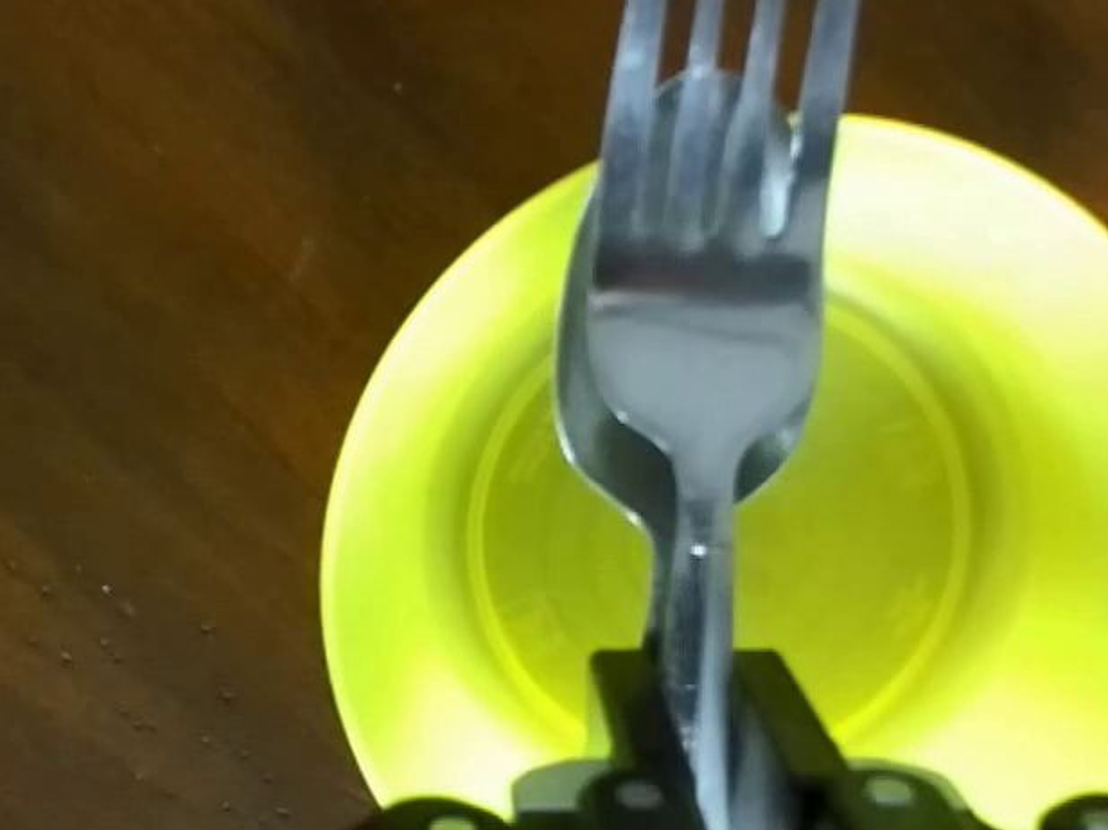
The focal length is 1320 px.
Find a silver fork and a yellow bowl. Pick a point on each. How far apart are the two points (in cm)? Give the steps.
Silver fork: pixel (665, 203), depth ~ 15.9 cm
Yellow bowl: pixel (992, 527), depth ~ 21.5 cm
Offset across the image ~ 7.2 cm
Depth offset = 21.5 - 15.9 = 5.6 cm
Straight-line distance = sqrt(offset across the image**2 + depth offset**2) = sqrt(7.2**2 + 5.6**2) = 9.1 cm
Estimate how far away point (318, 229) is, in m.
0.211
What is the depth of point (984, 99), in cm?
20.4
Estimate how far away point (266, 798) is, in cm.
23.3
